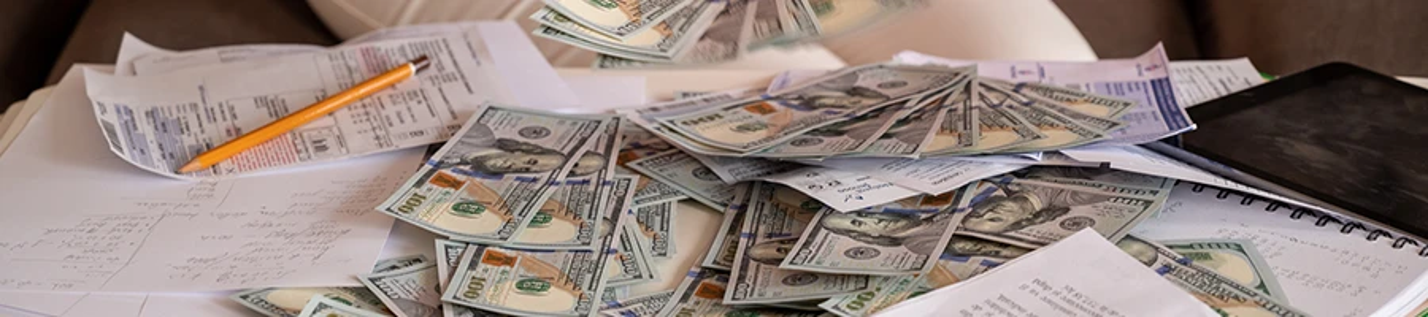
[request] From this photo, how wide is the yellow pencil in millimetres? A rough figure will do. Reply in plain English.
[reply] About 7 mm.
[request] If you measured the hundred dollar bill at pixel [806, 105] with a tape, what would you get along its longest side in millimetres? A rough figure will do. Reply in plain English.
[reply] Probably 157 mm.
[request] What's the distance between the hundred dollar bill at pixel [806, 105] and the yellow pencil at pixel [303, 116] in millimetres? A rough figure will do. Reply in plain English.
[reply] Estimated: 260 mm.
